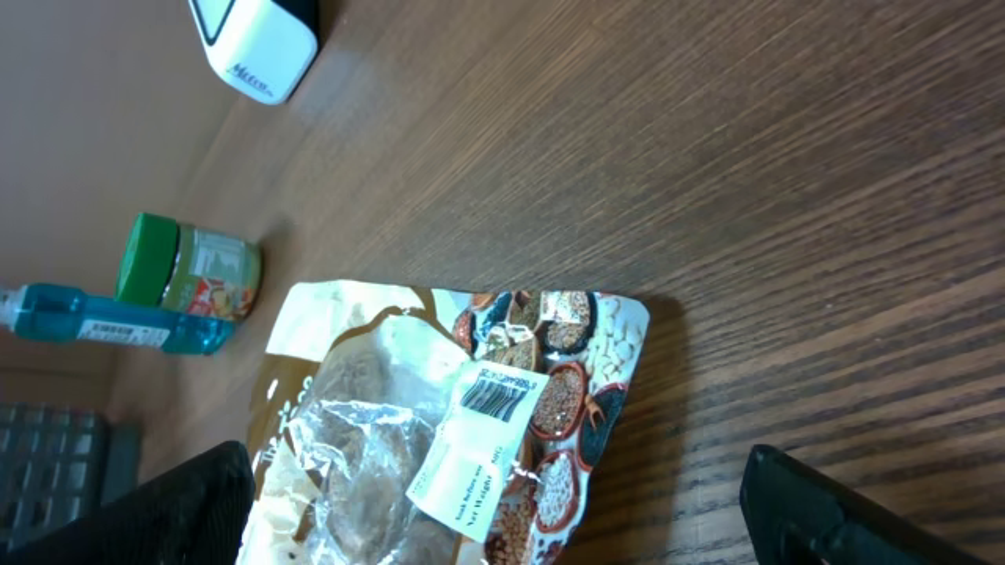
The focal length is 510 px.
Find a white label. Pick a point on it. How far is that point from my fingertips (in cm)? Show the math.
Where the fingertips would meet: pixel (496, 468), depth ≈ 9.5 cm
White label: pixel (459, 484), depth ≈ 14.4 cm
Forward = object depth - fingertip depth = 14.4 - 9.5 = 4.9 cm
Right of the fingertips ≈ -1.1 cm
Down from the fingertips ≈ 2.3 cm
Distance = sqrt(forward^2 + right^2 + down^2) = sqrt(4.9^2 + (-1.1)^2 + 2.3^2) = 5.5 cm
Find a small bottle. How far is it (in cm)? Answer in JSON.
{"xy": [51, 313], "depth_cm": 35.9}
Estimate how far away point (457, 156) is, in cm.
22.8
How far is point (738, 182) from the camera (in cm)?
13.1
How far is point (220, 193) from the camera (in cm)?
54.9
